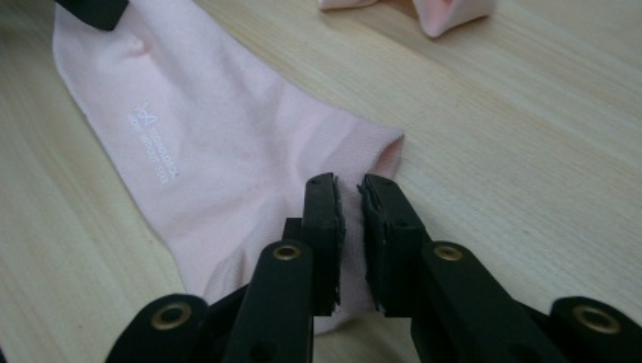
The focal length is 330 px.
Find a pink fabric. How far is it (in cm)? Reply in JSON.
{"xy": [217, 136], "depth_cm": 10.6}
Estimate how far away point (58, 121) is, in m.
0.15
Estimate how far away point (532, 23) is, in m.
0.14
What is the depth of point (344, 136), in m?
0.10
